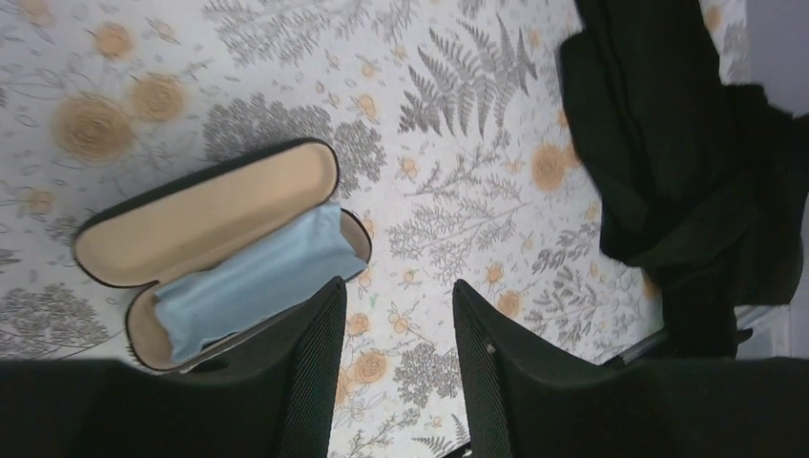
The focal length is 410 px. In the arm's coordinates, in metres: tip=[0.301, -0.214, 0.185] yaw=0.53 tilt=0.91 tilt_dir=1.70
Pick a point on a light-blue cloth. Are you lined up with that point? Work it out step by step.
Light-blue cloth: pixel (220, 300)
Going straight down, the gripper lands at: (304, 247)
Gap right in the picture ~ -0.055 m
Gap up in the picture ~ -0.032 m
Picture right, in the arm's axes = (cos(yaw), sin(yaw)) = (cos(0.53), sin(0.53)) = (0.863, 0.506)
Picture up, in the arm's axes = (-sin(yaw), cos(yaw)) = (-0.506, 0.863)
Move = gap right * picture right + gap up * picture up = -0.055 * (0.863, 0.506) + (-0.032) * (-0.506, 0.863) = (-0.031, -0.055) m
New position = tip + move = (0.301, -0.214) + (-0.031, -0.055) = (0.270, -0.269) m
Distance to move = sqrt((-0.031)**2 + (-0.055)**2) = 0.063 m
Lined up (within 0.02 m)? 0.063 >= 0.02, so no
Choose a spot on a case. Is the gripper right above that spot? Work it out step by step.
Case: pixel (167, 234)
Going straight down, the gripper lands at: (304, 247)
Gap right in the picture ~ -0.085 m
Gap up in the picture ~ 0.011 m
Picture right, in the arm's axes = (cos(yaw), sin(yaw)) = (cos(0.53), sin(0.53)) = (0.863, 0.506)
Picture up, in the arm's axes = (-sin(yaw), cos(yaw)) = (-0.506, 0.863)
Move = gap right * picture right + gap up * picture up = -0.085 * (0.863, 0.506) + 0.011 * (-0.506, 0.863) = (-0.079, -0.034) m
New position = tip + move = (0.301, -0.214) + (-0.079, -0.034) = (0.222, -0.248) m
Distance to move = sqrt((-0.079)**2 + (-0.034)**2) = 0.086 m
Lined up (within 0.02 m)? 0.086 >= 0.02, so no
